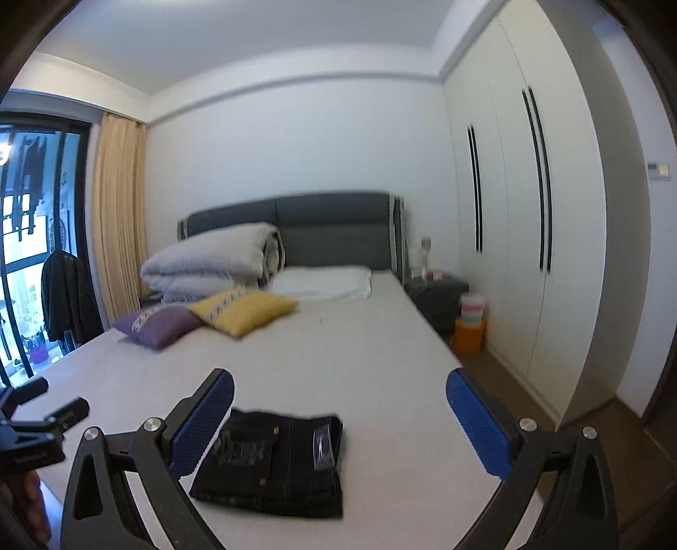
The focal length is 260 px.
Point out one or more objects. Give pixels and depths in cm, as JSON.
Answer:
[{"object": "dark nightstand", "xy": [436, 296], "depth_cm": 200.4}, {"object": "orange bin", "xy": [467, 334], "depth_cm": 179.7}]

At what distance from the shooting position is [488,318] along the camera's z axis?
181.0 centimetres

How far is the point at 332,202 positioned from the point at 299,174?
0.470 meters

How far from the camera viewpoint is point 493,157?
1464 millimetres

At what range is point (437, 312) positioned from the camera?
2.019 metres

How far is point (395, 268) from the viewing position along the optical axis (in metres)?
2.350

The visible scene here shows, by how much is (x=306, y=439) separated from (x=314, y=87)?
9.248ft

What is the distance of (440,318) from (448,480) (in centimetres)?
180.6

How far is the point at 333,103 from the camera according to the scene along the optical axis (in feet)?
6.795

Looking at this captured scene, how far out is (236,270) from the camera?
1.570m

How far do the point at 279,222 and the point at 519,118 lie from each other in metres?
2.024

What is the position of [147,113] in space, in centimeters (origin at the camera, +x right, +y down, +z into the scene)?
(-229.8, -217.9, 196.0)

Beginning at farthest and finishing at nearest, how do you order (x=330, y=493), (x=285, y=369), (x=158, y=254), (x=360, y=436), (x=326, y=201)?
(x=326, y=201) → (x=158, y=254) → (x=285, y=369) → (x=360, y=436) → (x=330, y=493)

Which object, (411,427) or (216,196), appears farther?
(216,196)

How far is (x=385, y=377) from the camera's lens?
2.397 feet

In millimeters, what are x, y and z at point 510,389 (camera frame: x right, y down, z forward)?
(1107, 617, 1336)

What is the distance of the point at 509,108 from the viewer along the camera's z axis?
3.532 ft

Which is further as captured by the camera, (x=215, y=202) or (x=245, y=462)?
(x=215, y=202)
